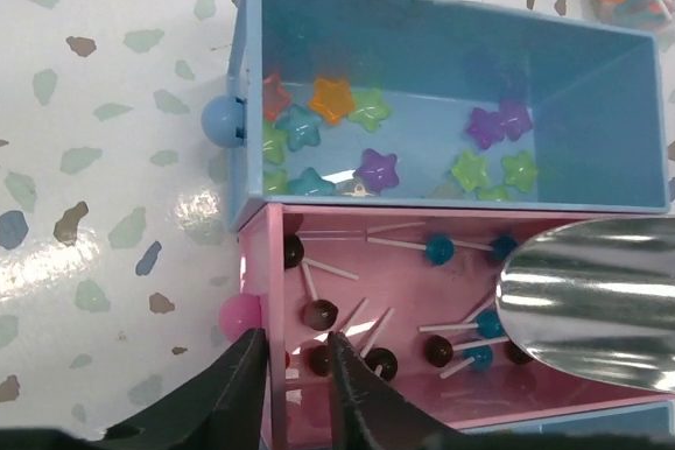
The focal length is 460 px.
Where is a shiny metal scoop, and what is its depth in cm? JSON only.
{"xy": [591, 294], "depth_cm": 16.2}
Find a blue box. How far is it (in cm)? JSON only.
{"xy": [442, 58], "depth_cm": 19.8}
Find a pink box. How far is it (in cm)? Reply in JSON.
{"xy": [426, 294], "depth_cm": 22.5}
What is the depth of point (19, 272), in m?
0.181
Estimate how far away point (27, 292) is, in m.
0.182
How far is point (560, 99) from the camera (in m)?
0.226
